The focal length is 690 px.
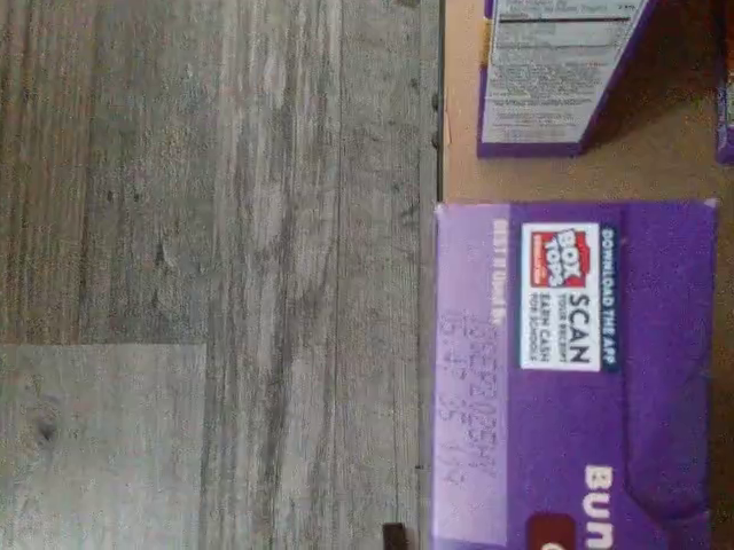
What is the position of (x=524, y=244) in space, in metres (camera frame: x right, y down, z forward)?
(0.025, -0.007, 0.119)

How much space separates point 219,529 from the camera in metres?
0.387

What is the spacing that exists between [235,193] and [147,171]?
57mm

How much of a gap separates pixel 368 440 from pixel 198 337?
115mm

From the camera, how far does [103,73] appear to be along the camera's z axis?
1.417 ft

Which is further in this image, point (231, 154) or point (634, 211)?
point (231, 154)

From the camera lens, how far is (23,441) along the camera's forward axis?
0.407 m

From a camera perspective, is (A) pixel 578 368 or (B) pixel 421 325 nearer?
(A) pixel 578 368

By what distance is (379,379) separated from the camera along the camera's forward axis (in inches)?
15.29

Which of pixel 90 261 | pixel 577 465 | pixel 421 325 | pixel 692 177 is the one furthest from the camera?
pixel 90 261

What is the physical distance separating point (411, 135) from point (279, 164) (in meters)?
0.080

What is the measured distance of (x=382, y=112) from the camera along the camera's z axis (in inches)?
16.07

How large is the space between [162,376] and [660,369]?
338 mm

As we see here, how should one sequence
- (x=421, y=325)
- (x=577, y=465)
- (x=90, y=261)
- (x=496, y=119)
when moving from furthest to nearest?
(x=90, y=261) → (x=421, y=325) → (x=496, y=119) → (x=577, y=465)

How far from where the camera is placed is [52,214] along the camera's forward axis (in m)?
0.424

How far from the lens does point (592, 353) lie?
0.115 m

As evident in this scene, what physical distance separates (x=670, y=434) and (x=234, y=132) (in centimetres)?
35.3

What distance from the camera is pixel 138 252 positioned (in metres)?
0.414

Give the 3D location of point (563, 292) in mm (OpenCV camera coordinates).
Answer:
(32, 1, 117)

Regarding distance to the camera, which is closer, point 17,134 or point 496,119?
point 496,119

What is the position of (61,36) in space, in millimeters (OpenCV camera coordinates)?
(-199, -159, 439)

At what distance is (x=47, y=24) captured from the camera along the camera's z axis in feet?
1.447

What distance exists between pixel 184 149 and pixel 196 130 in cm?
1.4
